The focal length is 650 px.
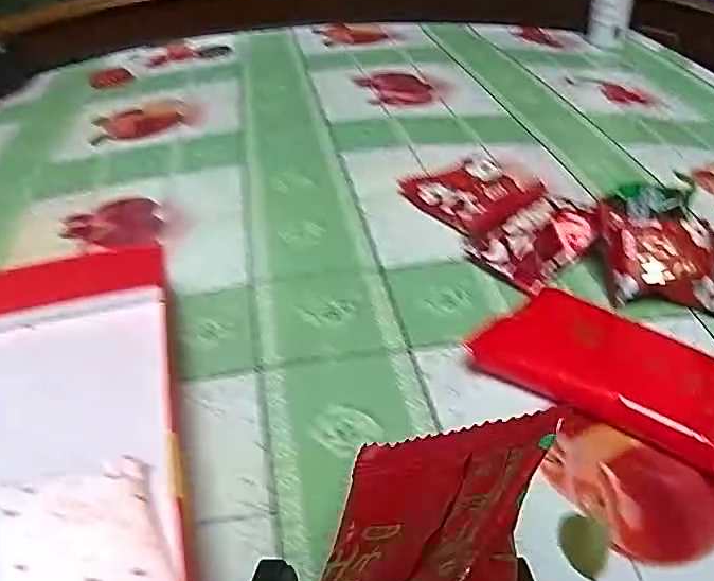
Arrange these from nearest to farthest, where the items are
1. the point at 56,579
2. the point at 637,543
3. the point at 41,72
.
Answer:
the point at 56,579
the point at 637,543
the point at 41,72

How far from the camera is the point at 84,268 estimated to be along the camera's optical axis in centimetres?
27.1

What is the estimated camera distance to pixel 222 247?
0.33 meters

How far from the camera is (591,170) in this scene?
40.6 centimetres

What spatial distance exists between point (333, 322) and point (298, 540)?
0.350 feet

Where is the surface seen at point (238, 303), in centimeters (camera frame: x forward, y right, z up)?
(28.8, -5.2, -0.5)

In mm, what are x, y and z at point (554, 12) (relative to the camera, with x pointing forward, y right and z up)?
(1393, 445, 670)

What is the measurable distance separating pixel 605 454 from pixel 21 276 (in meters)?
0.25

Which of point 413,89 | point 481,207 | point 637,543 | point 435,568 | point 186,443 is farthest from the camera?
point 413,89

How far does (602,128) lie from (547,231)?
0.22m

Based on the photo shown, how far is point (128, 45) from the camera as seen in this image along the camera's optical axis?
1239 millimetres

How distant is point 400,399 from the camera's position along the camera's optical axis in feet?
0.78

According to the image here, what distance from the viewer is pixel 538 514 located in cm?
19.4

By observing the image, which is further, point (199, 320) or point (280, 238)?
point (280, 238)

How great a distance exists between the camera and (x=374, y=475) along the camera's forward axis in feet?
0.39

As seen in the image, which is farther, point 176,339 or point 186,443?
point 176,339

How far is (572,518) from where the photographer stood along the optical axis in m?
0.19

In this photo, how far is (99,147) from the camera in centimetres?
45.0

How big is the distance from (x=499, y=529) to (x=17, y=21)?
140.9cm

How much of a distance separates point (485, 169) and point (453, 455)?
10.79 inches

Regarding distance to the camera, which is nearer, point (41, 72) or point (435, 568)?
point (435, 568)

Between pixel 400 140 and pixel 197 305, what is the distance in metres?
0.21

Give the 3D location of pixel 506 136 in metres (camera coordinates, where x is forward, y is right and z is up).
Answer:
(0.449, 0.104, 0.112)
